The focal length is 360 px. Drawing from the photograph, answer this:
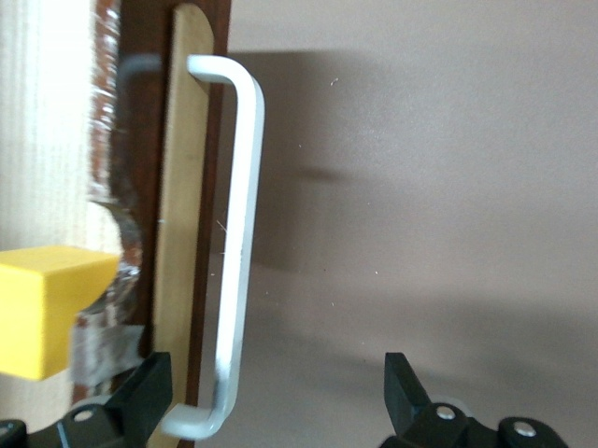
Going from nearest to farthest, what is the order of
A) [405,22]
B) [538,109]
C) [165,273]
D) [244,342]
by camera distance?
[165,273]
[538,109]
[405,22]
[244,342]

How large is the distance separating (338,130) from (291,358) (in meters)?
0.191

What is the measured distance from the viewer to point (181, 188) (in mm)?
155

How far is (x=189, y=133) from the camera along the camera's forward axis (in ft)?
0.505

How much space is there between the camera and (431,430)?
97mm

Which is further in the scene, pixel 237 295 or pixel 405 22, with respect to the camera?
pixel 405 22

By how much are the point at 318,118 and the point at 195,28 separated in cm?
14.7

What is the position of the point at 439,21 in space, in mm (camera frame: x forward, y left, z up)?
(255, -98, 148)

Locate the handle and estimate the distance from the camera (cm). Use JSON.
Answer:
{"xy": [241, 233], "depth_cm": 15.0}

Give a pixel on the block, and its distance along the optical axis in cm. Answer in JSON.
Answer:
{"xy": [43, 312], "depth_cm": 15.5}

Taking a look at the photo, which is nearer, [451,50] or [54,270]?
[54,270]

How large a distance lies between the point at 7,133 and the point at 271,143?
17.2 cm

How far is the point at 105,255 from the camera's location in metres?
0.196

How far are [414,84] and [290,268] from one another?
17.0 centimetres

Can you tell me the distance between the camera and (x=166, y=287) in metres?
0.153

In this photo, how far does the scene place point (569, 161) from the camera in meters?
0.239

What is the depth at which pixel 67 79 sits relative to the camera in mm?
200

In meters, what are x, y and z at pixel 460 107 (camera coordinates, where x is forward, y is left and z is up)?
(0.255, -0.112, 0.086)

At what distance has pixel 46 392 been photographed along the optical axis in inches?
8.78
